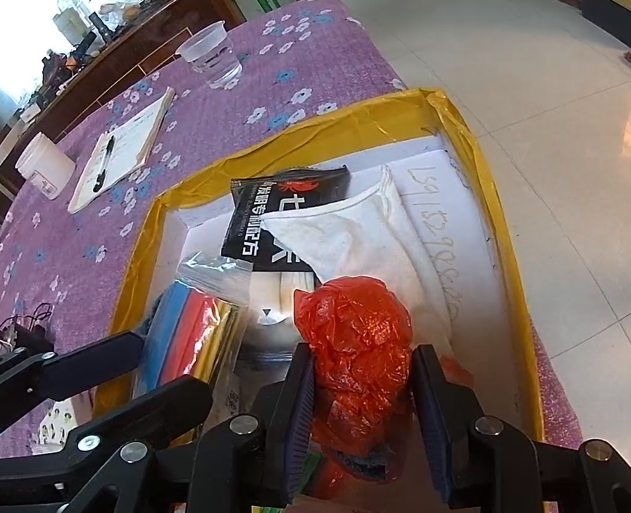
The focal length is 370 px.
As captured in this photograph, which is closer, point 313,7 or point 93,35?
point 313,7

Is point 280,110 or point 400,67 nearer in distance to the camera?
point 280,110

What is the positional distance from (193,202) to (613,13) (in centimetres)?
206.9

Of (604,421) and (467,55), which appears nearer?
(604,421)

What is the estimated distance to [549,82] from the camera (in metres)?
1.187

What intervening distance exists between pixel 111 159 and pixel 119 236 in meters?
0.220

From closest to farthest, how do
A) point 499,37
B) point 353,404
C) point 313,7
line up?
point 353,404, point 313,7, point 499,37

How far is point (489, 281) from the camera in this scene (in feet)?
0.511

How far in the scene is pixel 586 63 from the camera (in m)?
1.151

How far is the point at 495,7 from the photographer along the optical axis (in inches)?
64.49

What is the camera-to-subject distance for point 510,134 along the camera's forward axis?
44.99 inches

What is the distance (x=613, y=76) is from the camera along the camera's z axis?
1.056 metres

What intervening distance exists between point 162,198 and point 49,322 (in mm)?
245

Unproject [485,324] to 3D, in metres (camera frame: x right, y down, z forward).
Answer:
(0.073, 0.030, 0.147)

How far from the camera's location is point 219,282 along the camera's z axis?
163 millimetres

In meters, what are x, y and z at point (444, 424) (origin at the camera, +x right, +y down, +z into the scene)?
(0.029, 0.040, 0.076)

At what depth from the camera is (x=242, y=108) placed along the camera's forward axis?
0.385m

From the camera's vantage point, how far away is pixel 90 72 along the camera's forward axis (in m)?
0.988

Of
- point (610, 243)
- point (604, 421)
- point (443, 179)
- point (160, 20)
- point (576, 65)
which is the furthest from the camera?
point (576, 65)

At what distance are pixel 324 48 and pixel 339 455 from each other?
0.404m

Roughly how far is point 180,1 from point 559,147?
134.5 centimetres

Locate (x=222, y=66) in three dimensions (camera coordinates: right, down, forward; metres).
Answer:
(-0.131, -0.251, 0.440)

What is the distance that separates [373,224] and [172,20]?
3.930 feet
